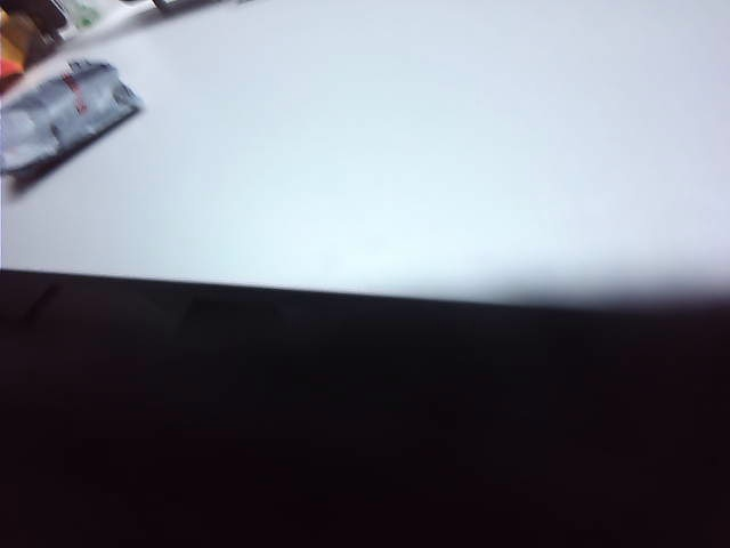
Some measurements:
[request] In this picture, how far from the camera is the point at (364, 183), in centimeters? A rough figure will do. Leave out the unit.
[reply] 42
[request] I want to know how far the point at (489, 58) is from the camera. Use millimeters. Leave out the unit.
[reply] 467
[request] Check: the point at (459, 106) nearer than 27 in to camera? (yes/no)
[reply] Yes
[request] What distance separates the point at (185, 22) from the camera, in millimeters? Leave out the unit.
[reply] 949
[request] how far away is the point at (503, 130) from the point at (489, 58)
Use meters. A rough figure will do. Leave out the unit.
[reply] 0.11
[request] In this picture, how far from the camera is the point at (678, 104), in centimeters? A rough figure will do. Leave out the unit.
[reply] 34
